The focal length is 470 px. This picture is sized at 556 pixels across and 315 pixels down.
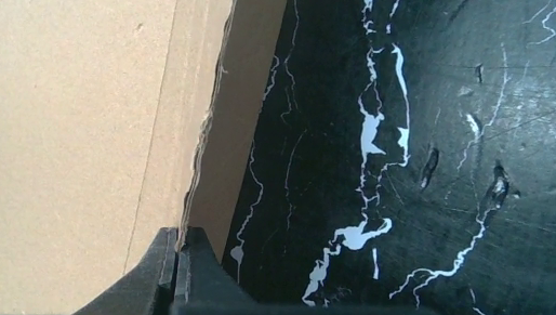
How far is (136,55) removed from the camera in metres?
0.156

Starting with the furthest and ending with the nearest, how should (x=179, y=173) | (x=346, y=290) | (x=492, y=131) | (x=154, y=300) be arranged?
1. (x=346, y=290)
2. (x=492, y=131)
3. (x=179, y=173)
4. (x=154, y=300)

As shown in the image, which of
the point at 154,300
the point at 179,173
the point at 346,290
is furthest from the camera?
the point at 346,290

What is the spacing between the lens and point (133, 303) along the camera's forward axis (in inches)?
3.11

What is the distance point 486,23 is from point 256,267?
12.7 cm

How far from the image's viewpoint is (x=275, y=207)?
0.669 feet

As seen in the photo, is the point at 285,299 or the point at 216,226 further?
the point at 285,299

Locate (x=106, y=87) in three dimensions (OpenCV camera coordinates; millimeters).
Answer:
(-63, -26, 165)

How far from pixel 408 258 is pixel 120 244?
10.3 cm

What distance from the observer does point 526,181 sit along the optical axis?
158 millimetres

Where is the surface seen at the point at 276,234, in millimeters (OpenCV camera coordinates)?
(-1, 33, 203)

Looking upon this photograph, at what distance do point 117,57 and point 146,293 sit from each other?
0.104 m

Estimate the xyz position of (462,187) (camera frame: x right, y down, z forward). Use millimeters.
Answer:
(61, 10, 167)

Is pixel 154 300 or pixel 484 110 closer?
pixel 154 300

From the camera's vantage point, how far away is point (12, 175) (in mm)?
204

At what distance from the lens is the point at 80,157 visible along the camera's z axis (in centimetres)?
17.3

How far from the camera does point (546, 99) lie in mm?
157

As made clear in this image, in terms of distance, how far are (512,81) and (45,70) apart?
175 millimetres

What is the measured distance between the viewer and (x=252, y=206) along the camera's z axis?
0.690 ft

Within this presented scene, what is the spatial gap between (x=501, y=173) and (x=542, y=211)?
0.63 inches

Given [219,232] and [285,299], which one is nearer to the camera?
[219,232]

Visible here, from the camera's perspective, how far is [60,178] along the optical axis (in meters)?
0.181

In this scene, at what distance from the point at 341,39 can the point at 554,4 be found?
0.068 m
